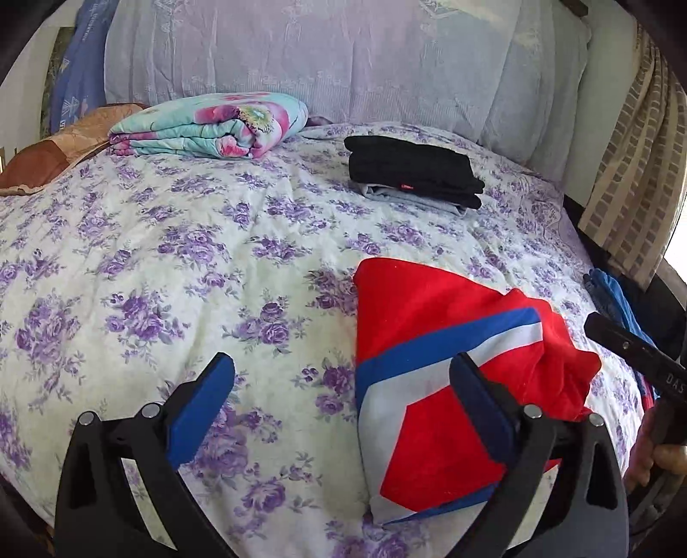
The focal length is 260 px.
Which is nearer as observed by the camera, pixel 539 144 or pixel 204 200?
pixel 204 200

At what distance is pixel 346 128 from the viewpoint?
2.257ft

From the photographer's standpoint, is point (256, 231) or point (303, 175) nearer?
point (256, 231)

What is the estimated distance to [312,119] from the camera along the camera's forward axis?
0.75 meters

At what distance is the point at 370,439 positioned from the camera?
121 mm

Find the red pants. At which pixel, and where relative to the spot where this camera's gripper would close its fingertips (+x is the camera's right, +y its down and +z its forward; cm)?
(434,326), offset (6.1, -0.6, 3.2)

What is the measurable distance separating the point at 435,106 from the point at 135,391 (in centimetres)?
93.4

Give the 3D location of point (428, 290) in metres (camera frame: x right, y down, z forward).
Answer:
(0.064, 0.006, 0.186)

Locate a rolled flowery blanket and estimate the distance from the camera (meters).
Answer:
[215, 127], 0.410 meters

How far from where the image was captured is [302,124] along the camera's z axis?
686 mm

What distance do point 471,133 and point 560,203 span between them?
0.41 metres

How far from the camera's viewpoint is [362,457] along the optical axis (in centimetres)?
11.9

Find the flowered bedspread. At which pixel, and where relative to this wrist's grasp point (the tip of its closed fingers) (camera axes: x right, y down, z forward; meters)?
[172, 241], offset (-0.156, -0.073, 0.076)

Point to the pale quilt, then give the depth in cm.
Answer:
(344,56), 60.4 cm

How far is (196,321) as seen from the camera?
16.3 centimetres

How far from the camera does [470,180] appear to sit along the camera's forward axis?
0.47 metres

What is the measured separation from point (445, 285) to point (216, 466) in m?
0.20

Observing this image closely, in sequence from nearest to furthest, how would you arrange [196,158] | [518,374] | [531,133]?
[518,374], [196,158], [531,133]

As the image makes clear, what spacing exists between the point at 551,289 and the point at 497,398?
0.43 m

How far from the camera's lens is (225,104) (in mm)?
409

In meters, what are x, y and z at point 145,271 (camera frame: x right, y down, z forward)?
(-0.157, -0.009, 0.170)
